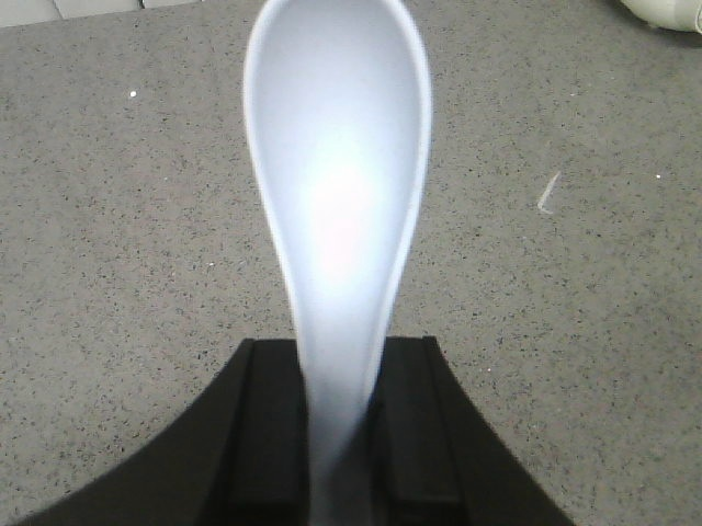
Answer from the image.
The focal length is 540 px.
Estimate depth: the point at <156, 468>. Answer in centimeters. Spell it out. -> seven centimetres
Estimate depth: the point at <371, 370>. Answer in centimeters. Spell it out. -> ten centimetres
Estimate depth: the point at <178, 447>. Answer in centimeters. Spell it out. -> eight centimetres
